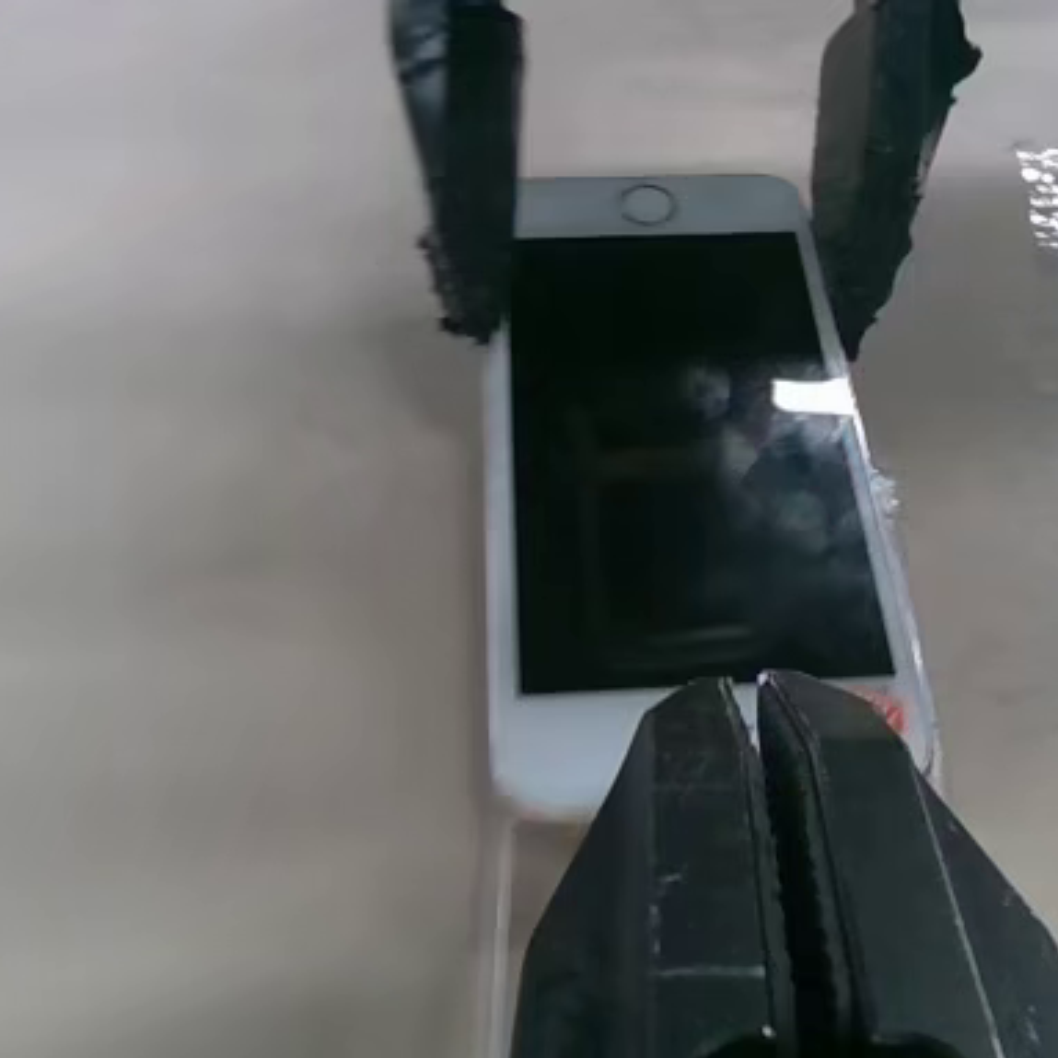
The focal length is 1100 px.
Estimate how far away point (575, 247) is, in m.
0.17
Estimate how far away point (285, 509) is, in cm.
17.2
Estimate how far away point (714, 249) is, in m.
0.17
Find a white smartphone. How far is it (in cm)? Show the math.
Pixel: (639, 581)
Edge pixels: (487, 507), (865, 456)
Apparent size = sqrt((865 - 487)^2 + (507 - 456)^2) = 381 px
Actual size: about 5.5 cm
Distance from the camera = focal length * actual size / apparent size = 1100 * 5.5 / 381 = 15.9 cm
